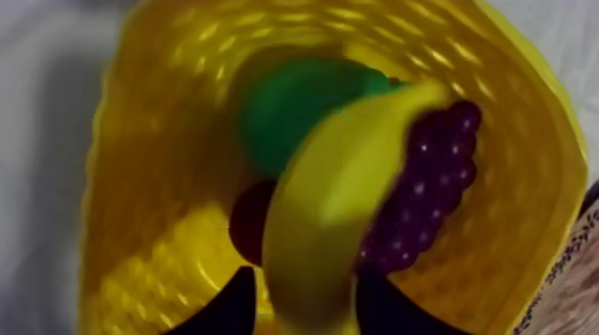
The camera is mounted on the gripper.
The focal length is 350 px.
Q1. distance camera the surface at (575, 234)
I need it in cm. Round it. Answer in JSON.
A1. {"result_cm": 23}

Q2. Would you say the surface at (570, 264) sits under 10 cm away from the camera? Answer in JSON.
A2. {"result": false}

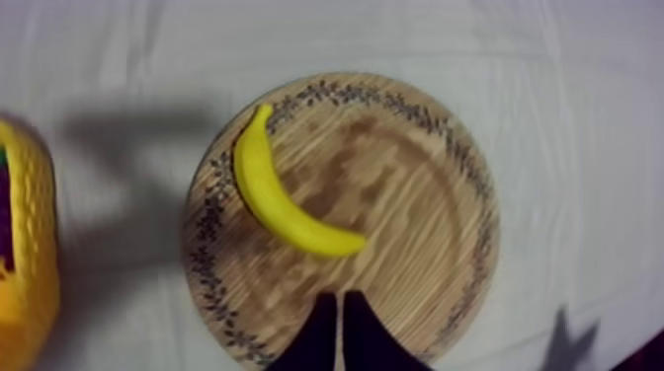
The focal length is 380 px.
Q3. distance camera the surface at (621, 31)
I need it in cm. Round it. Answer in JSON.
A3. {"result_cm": 42}

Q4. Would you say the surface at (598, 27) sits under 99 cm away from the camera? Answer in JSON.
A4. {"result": true}

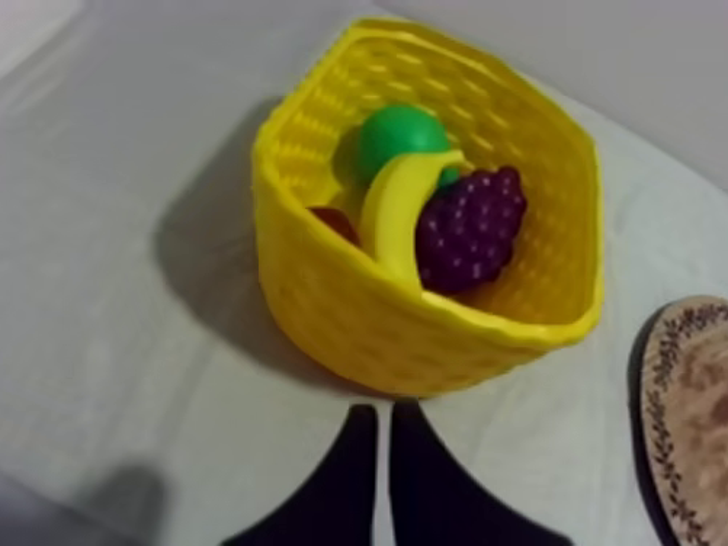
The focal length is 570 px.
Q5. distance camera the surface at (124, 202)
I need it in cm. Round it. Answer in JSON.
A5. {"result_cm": 34}

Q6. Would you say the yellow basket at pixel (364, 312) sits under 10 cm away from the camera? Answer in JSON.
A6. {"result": false}

